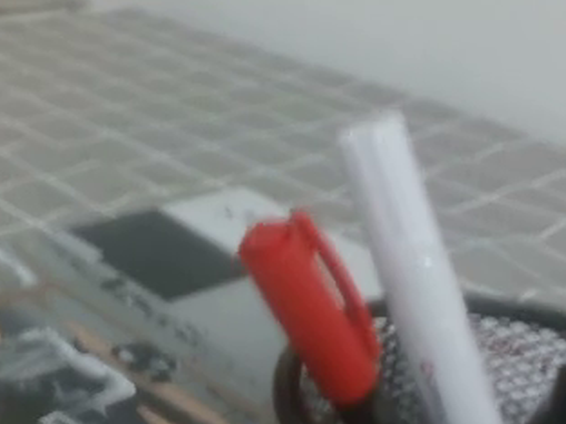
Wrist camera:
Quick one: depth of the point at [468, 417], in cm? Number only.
23.0
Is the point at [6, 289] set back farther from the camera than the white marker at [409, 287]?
Yes.
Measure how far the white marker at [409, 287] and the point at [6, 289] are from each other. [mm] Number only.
216
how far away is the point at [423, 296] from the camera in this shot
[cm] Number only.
22.5
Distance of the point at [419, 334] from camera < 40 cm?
Yes.
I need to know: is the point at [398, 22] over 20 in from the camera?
Yes.
